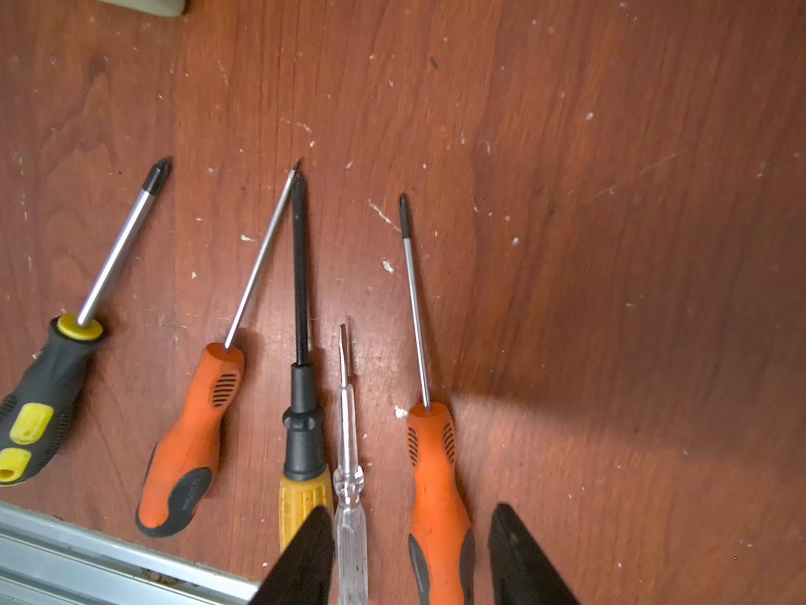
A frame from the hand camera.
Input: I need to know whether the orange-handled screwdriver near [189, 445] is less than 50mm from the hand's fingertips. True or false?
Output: false
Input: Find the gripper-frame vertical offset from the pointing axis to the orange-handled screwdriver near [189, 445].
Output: down by 21mm
